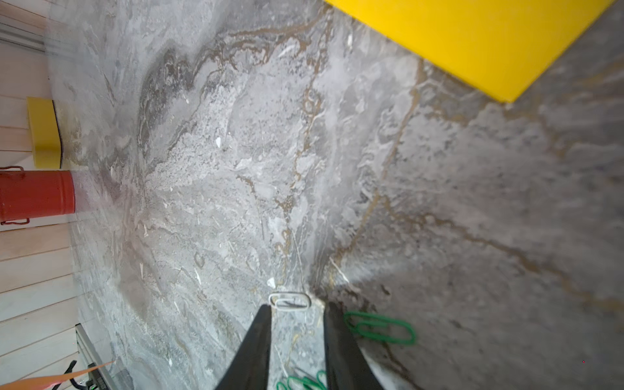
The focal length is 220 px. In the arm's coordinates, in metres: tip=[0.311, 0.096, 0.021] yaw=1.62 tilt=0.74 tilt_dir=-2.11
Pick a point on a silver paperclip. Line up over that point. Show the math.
Silver paperclip: at (289, 300)
Spot straight below the gripper: (315, 304)
Gap right in the picture ≈ -0.016 m
Gap up in the picture ≈ -0.003 m
Picture right, in the arm's axes = (cos(yaw), sin(yaw)) = (cos(1.62), sin(1.62)) = (-0.049, 0.999)
Picture up, in the arm's axes = (-sin(yaw), cos(yaw)) = (-0.999, -0.049)
Move = gap right * picture right + gap up * picture up = -0.016 * (-0.049, 0.999) + (-0.003) * (-0.999, -0.049) = (0.004, -0.016) m
Goal = tip + move = (0.311, 0.096) + (0.004, -0.016) = (0.315, 0.080) m
Length of the move = sqrt(0.004^2 + (-0.016)^2) = 0.016 m
Already lined up (within 0.02 m)? 0.016 < 0.02, so yes
